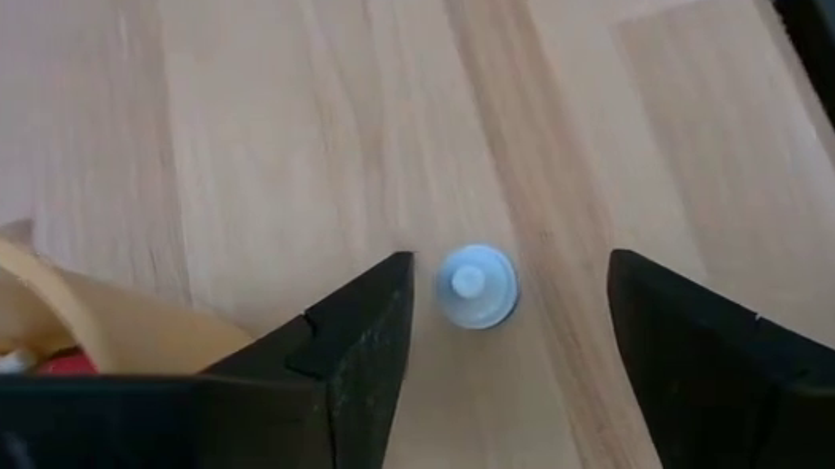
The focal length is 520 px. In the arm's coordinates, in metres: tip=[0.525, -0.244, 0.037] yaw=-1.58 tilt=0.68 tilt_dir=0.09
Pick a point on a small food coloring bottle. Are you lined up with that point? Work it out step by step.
Small food coloring bottle: pixel (477, 286)
Going straight down, the gripper lands at: (511, 277)
Offset right in the picture: about -0.007 m
Offset up in the picture: about -0.003 m
Picture right, in the arm's axes = (cos(yaw), sin(yaw)) = (cos(-1.58), sin(-1.58)) = (-0.009, -1.000)
Picture up, in the arm's axes = (-sin(yaw), cos(yaw)) = (1.000, -0.009)
Move = offset right * picture right + offset up * picture up = -0.007 * (-0.009, -1.000) + (-0.003) * (1.000, -0.009) = (-0.003, 0.007) m
New position = tip + move = (0.525, -0.244) + (-0.003, 0.007) = (0.522, -0.237) m
Length of the move = sqrt((-0.003)^2 + 0.007^2) = 0.008 m
Lined up (within 0.02 m)? 0.008 < 0.02, so yes
